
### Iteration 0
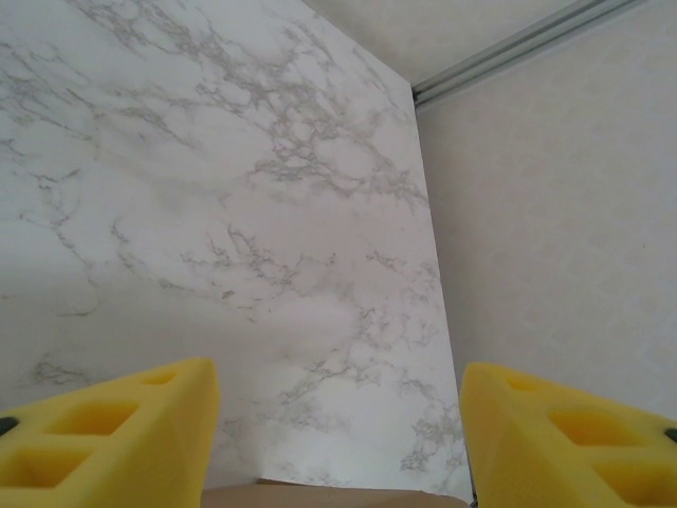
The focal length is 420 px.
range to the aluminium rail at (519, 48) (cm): 69
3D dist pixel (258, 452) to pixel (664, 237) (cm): 58
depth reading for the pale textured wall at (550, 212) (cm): 65
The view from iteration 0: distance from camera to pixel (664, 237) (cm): 55
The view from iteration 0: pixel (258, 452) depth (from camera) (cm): 35

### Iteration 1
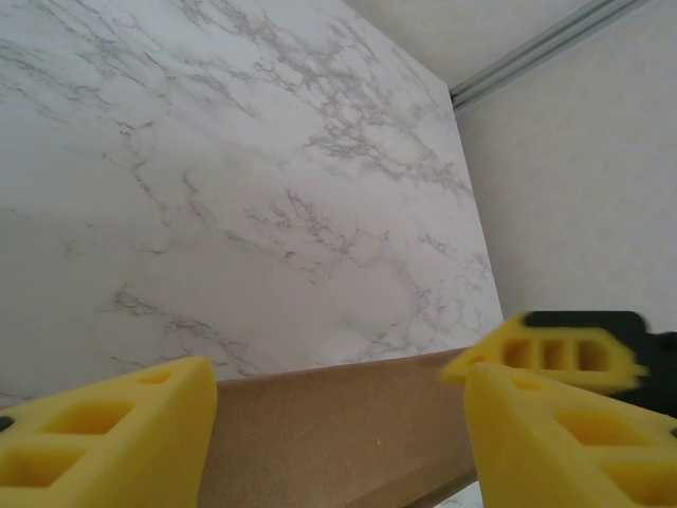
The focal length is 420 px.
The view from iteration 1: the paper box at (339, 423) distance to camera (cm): 13
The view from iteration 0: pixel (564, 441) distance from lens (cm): 6

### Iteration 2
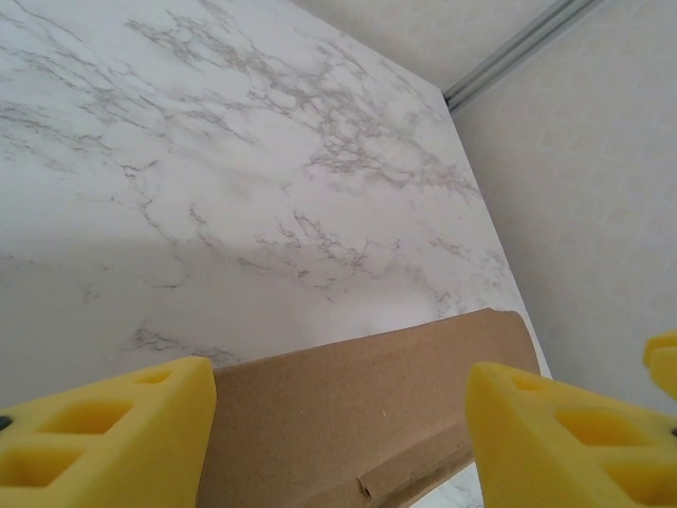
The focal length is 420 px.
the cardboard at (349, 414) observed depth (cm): 14
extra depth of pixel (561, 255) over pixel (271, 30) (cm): 17

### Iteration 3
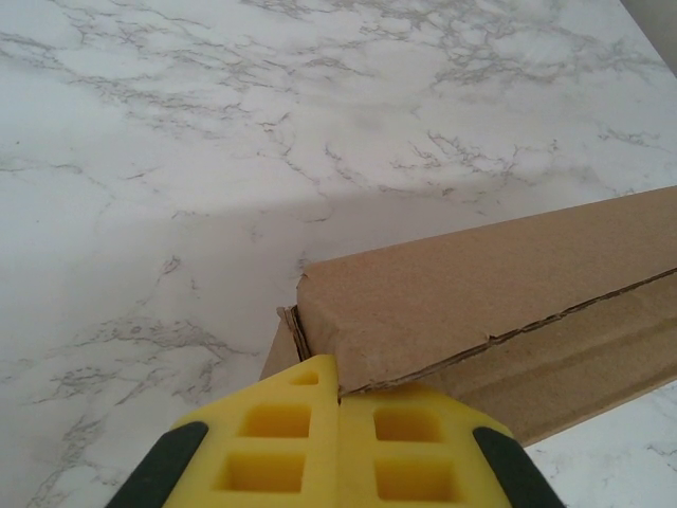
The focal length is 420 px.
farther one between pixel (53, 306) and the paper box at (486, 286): pixel (53, 306)
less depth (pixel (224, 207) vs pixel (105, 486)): pixel (105, 486)

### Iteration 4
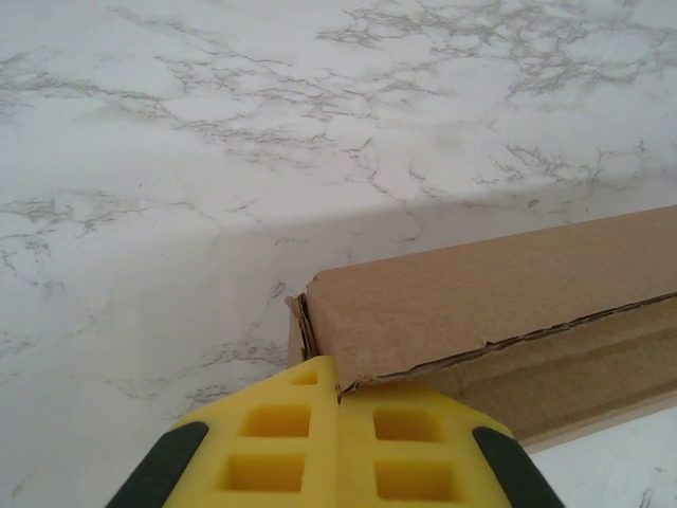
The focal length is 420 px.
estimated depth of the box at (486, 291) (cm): 10
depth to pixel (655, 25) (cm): 50

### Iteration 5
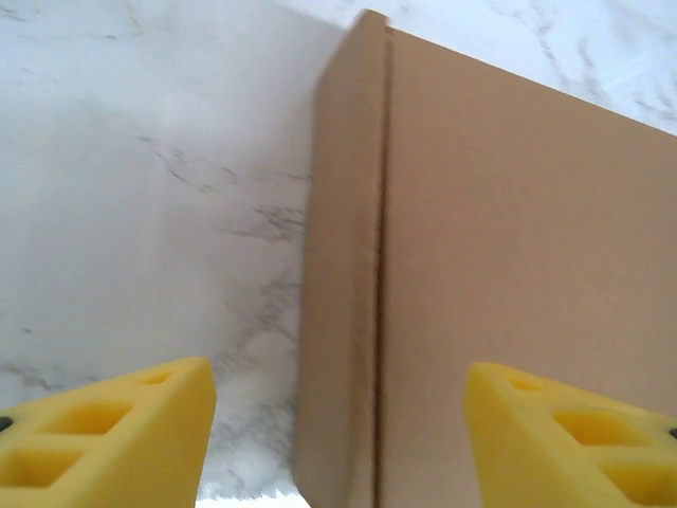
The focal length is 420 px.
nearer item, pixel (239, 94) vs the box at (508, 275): box at (508, 275)
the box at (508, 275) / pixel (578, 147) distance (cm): 7
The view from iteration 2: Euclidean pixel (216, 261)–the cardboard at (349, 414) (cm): 21
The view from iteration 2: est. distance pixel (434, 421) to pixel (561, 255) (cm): 60
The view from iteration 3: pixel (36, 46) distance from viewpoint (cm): 31
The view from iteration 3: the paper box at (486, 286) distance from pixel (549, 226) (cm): 5
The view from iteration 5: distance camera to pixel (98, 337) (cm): 13
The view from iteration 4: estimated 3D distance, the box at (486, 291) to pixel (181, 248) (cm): 24
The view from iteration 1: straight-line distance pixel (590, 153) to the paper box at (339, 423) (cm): 68
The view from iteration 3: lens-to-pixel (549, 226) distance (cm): 14
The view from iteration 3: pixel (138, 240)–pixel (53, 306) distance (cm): 6
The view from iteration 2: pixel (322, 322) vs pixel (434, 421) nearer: pixel (434, 421)
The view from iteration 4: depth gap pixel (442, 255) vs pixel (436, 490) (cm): 6
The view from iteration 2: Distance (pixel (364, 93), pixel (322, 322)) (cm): 36
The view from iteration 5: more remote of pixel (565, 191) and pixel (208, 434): pixel (565, 191)
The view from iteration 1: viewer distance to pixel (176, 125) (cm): 32
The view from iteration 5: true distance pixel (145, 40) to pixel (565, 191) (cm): 17
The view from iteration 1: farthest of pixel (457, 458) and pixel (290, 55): pixel (290, 55)
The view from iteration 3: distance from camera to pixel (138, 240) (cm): 26
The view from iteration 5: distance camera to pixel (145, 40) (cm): 15
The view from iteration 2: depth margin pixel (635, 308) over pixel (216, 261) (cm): 27
